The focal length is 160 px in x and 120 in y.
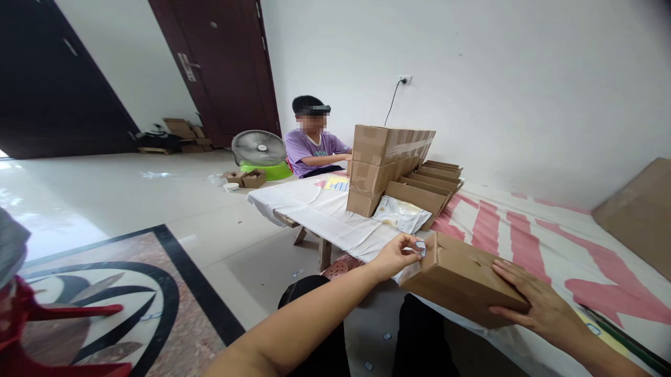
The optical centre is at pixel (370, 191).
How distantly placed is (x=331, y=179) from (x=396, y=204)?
53.6cm

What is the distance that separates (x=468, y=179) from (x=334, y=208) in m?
1.11

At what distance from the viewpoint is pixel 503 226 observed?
0.72m

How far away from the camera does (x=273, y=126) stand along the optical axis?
7.081 feet

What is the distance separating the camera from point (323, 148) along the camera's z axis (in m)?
1.26

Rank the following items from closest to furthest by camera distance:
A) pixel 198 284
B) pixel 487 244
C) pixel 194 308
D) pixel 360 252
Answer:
pixel 360 252
pixel 487 244
pixel 194 308
pixel 198 284

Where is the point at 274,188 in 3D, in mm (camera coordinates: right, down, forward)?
(-476, -18, 817)

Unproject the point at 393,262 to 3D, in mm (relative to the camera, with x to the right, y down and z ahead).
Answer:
(42, 171, 299)

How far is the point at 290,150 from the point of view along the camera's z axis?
3.659 feet

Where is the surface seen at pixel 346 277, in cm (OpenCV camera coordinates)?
(-4.2, 19.9, 28.5)

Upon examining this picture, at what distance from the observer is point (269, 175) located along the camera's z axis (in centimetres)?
194.7

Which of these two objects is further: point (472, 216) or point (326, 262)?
point (326, 262)

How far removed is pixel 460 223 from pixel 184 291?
132.9 centimetres

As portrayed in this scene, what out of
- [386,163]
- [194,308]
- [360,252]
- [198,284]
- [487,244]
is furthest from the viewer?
[198,284]

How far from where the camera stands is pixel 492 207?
2.933 feet

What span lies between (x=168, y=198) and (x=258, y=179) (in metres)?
1.03

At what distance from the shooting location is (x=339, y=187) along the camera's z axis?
88.9cm

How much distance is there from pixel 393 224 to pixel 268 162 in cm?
198.0

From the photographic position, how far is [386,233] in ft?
1.90

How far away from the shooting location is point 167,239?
1051mm

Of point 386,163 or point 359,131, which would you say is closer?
point 359,131

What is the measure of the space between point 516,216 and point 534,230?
119mm
